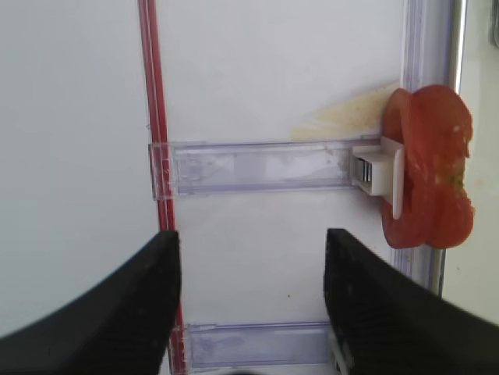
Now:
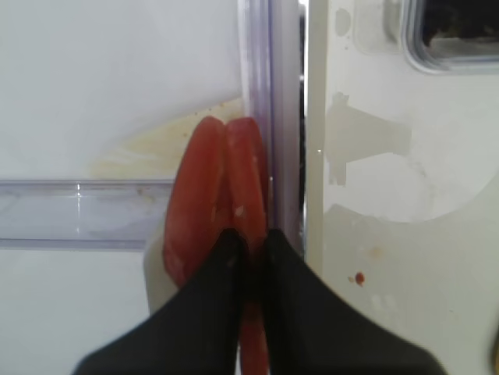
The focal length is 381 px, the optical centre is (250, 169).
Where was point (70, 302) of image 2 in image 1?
[261, 234]
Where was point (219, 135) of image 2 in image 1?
[421, 94]
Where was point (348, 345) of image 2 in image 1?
on the gripper
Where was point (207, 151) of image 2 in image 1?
[420, 101]
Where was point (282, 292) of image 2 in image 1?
on the gripper
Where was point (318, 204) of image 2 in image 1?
hidden
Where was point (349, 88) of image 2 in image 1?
[468, 74]
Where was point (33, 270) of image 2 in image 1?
[237, 210]
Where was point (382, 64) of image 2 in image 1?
[488, 59]
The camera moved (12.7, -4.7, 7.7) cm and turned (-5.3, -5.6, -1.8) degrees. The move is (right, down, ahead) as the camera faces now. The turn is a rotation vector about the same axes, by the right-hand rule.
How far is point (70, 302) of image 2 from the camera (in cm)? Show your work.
In image 1: (261, 234)
Lens distortion: small
Without the rotation = (261, 234) rotated by (5.3, 5.6, 1.8) degrees = (297, 199)
Disparity in x = 297 − 70 = 227 px
Pixels from centre = 297 − 250 = 47 px
Depth = (focal length × move right − pixels from centre × move ahead) / disparity = (381 × 12.7 − 47 × 7.7) / 227 = (4838.7 − 361.9) / 227 = 4476.8 / 227 = 19.7 cm
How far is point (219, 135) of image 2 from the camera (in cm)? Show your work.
In image 1: (421, 94)
Lens distortion: small
Without the rotation = (421, 94) rotated by (5.3, 5.6, 1.8) degrees = (476, 58)
Disparity in x = 476 − 219 = 257 px
Pixels from centre = 476 − 250 = 226 px
Depth = (focal length × move right − pixels from centre × move ahead) / disparity = (381 × 12.7 − 226 × 7.7) / 257 = (4838.7 − 1740.2) / 257 = 3098.5 / 257 = 12.1 cm
